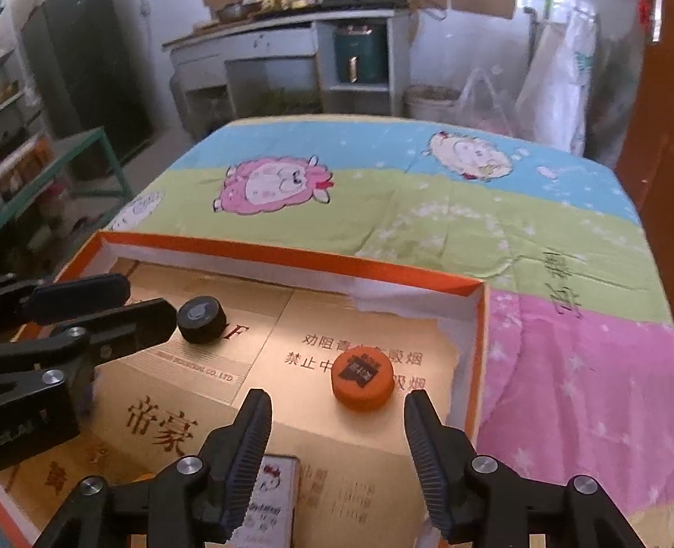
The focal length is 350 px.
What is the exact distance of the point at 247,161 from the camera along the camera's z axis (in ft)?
1.196

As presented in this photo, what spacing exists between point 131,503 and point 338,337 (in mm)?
138

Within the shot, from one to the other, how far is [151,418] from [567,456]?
0.719 feet

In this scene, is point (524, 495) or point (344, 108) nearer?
point (524, 495)

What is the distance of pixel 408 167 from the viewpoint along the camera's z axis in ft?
1.035

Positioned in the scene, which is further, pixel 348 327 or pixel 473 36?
pixel 473 36

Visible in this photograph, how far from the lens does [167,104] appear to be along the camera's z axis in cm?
225.4

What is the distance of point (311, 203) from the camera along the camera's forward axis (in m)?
0.288

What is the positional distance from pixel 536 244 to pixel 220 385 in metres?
0.236

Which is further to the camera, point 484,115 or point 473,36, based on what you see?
point 473,36

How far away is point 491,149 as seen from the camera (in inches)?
13.44

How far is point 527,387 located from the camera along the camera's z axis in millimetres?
157

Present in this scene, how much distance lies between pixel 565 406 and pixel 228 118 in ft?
6.627

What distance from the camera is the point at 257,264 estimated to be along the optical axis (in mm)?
213

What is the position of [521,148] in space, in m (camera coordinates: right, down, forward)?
(0.211, -0.149, 0.343)

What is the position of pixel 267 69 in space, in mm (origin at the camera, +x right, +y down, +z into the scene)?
(-383, -1151, 1679)

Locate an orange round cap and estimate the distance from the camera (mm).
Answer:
(362, 377), 154 mm

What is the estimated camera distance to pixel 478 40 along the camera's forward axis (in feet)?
4.446

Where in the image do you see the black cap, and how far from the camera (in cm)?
(201, 318), 19.1 cm

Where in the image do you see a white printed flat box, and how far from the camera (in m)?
(263, 536), 0.107 m
